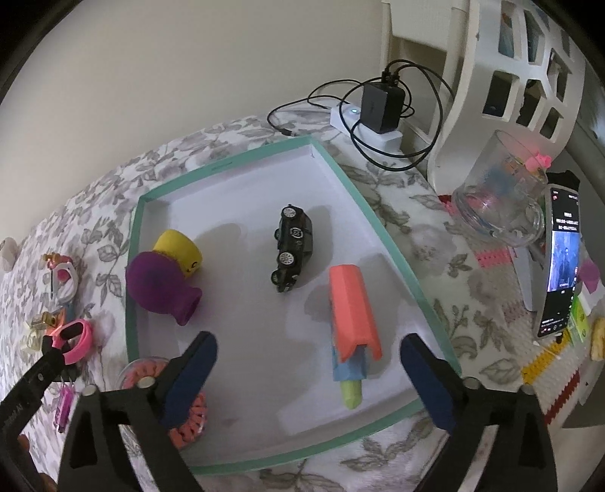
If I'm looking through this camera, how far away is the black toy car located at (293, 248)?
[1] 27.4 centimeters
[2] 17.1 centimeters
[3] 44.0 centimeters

2

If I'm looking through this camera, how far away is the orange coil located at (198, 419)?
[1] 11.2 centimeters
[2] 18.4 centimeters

1

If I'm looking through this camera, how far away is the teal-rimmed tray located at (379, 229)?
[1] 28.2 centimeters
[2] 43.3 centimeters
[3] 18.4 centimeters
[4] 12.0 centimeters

3

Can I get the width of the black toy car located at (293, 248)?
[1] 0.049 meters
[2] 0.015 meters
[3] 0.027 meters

3

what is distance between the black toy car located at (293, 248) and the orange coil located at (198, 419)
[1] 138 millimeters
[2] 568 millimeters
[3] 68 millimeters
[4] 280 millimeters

1

